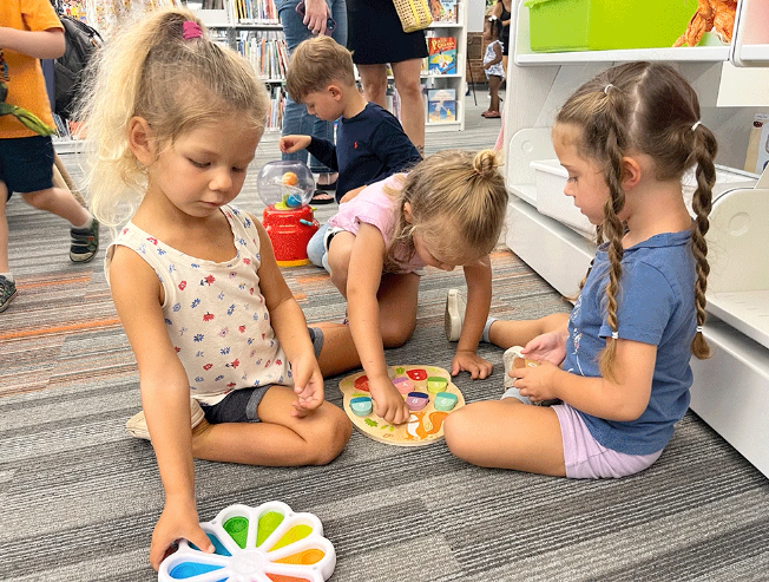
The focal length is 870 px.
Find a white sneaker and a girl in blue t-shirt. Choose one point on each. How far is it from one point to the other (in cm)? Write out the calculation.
White sneaker: pixel (142, 423), depth ≈ 153.6 cm
Girl in blue t-shirt: pixel (617, 293), depth ≈ 134.3 cm
Gap in the image plane ≈ 82.0 cm
Depth gap = 153.6 - 134.3 = 19.3 cm
Total distance = sqrt(gap in the image plane^2 + depth gap^2) = sqrt(82.0^2 + 19.3^2) = 84.2 cm
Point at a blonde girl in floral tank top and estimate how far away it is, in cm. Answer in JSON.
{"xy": [199, 268], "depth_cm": 141.4}
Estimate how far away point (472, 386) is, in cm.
173.1
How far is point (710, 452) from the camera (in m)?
1.503
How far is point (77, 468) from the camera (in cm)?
150.8
